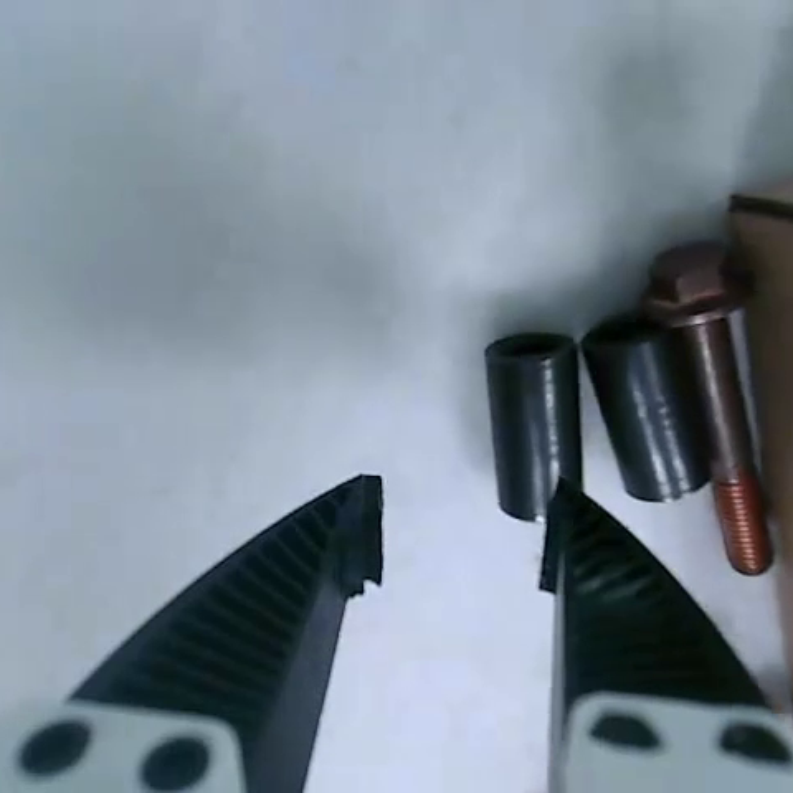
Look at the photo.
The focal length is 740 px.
measured depth of the copper-coloured hex-head bolt at (707, 398) (cm): 14.4
estimated width of the black cylindrical sleeve at (645, 405) (cm): 1.8
longest extent of the black cylindrical sleeve at (645, 405) (cm): 3.8
